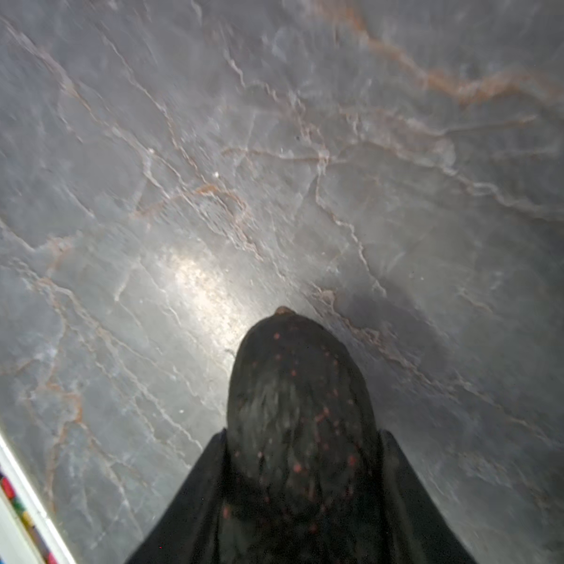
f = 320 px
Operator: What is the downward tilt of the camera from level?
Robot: Around 77°
